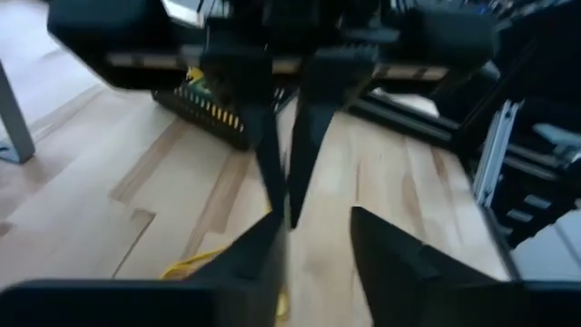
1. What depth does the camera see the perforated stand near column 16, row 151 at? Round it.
23 centimetres
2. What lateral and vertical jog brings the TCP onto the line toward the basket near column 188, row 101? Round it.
left: 12 centimetres and up: 1 centimetre
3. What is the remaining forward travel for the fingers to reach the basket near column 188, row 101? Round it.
22 centimetres
